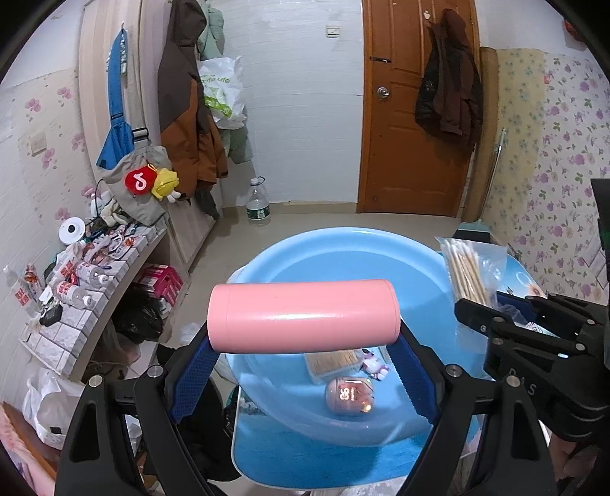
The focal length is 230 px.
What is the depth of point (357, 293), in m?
0.10
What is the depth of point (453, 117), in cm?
102.0
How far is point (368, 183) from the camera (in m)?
1.56
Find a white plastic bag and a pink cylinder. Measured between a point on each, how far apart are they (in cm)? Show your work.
White plastic bag: at (221, 74), depth ≈ 76.2 cm
Pink cylinder: at (274, 317), depth ≈ 9.3 cm
Difference across the image ≈ 91.9 cm
Depth difference = 76.2 - 9.3 = 66.9 cm
Straight-line distance = √(difference across the image² + depth difference²) = √(91.9² + 66.9²) = 113.7 cm
